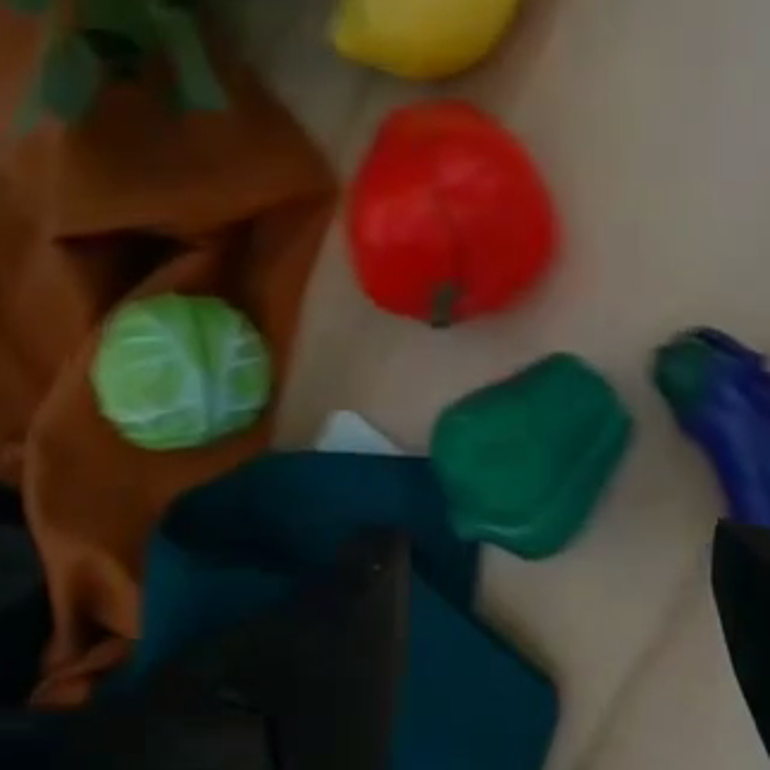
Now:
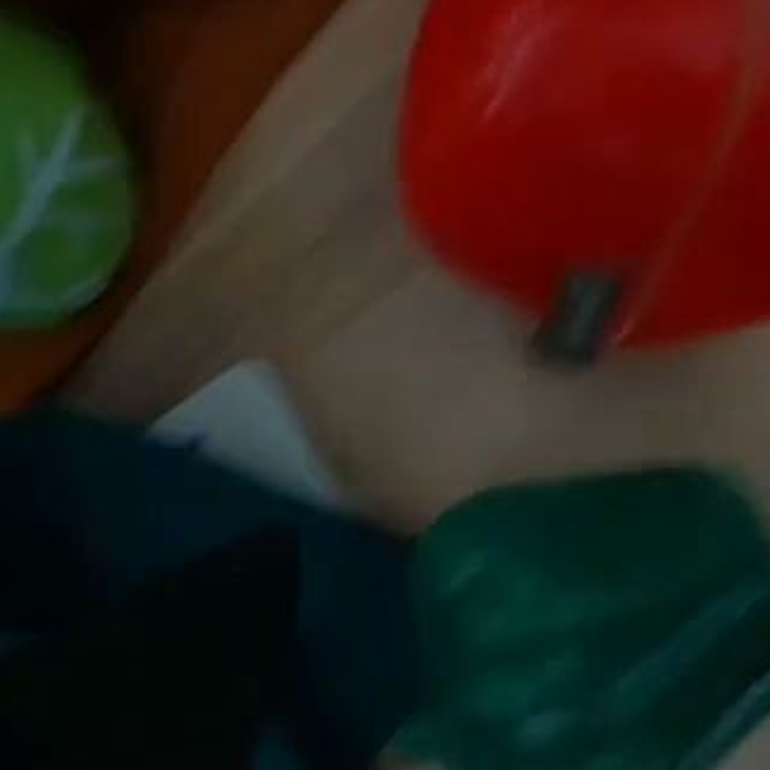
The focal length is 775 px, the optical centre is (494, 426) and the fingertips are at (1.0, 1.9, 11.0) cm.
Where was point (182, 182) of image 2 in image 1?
[284, 335]
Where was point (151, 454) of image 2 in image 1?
[313, 457]
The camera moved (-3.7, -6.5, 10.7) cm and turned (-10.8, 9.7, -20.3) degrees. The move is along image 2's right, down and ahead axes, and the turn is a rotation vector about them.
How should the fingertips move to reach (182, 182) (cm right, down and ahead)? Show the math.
Match in image 1: (284, 335)
Lens distortion: small
Without the rotation = (284, 335) rotated by (10.8, -9.7, 20.3) degrees = (201, 73)
Parallax in y = 73 - 182 = -109 px
Pixels from centre = 73 - 426 = -353 px
Depth = (focal length × move down - pixels from centre × move ahead) / parallax = (775 × (-6.5) - (-353) × 10.7) / (-109) = (-5037.5 - (-3777.1)) / (-109) = -1260.4 / (-109) = 11.6 cm
Right of the camera = (x - centre x) × depth / focal length = (182 - 494) × 11.6 / 775 = -4.7 cm
Down from the camera = (y - centre y) × depth / focal length = (182 - 426) × 11.6 / 775 = -3.7 cm
Offset = (right, down, depth) - fingertips = (-4.7, -3.7, 11.6) - (1.0, 1.9, 11.0) = (-5.7, -5.6, 0.6) cm
Between the fingers? no
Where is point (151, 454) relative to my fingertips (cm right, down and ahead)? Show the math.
Match in image 1: (313, 457)
Lens distortion: small
Without the rotation = (313, 457) rotated by (10.8, -9.7, 20.3) degrees = (192, 216)
Parallax in y = 216 - 454 = -238 px
Pixels from centre = 216 - 426 = -210 px
Depth = (focal length × move down - pixels from centre × move ahead) / parallax = (775 × (-6.5) - (-210) × 10.7) / (-238) = (-5037.5 - (-2247)) / (-238) = -2790.5 / (-238) = 11.7 cm
Right of the camera = (x - centre x) × depth / focal length = (151 - 494) × 11.7 / 775 = -5.2 cm
Down from the camera = (y - centre y) × depth / focal length = (454 - 426) × 11.7 / 775 = 0.4 cm
Offset = (right, down, depth) - fingertips = (-5.2, 0.4, 11.7) - (1.0, 1.9, 11.0) = (-6.2, -1.5, 0.7) cm
Between the fingers? no
